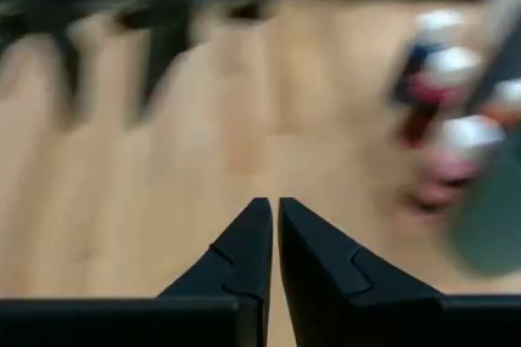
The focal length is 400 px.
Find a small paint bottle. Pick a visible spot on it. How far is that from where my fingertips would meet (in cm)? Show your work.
Where the fingertips would meet: pixel (283, 217), depth ≈ 10.9 cm
Small paint bottle: pixel (451, 63), depth ≈ 32.4 cm
Ahead = object depth - fingertip depth = 32.4 - 10.9 = 21.5 cm
Right of the fingertips ≈ 15.9 cm
Down from the fingertips ≈ -8.9 cm
Straight-line distance = sqrt(ahead^2 + right^2 + down^2) = sqrt(21.5^2 + 15.9^2 + (-8.9)^2) = 28.2 cm
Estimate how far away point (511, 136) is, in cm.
25.5
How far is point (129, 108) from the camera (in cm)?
39.7
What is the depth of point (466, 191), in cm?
28.9
